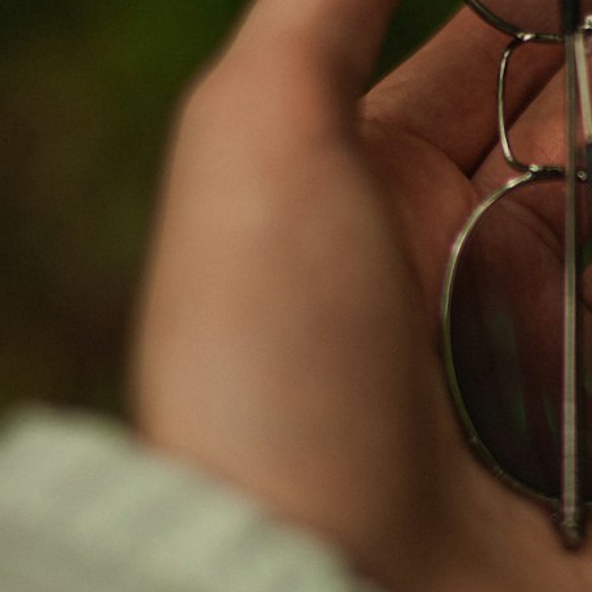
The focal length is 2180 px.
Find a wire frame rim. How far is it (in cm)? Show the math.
Position in the image: (449, 297)
Endpoints: (555, 506), (579, 171)
Size in the image = sqrt((579 - 555)**2 + (506 - 171)**2) = 336 px
True size ~ 5.2 cm
Depth = focal length * true size / size in the image = 2180 * 5.2 / 336 = 33.7 cm
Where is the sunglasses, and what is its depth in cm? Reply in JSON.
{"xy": [582, 222], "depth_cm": 34.3}
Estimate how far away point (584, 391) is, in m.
0.331
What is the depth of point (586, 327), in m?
0.336
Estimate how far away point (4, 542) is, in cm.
24.1
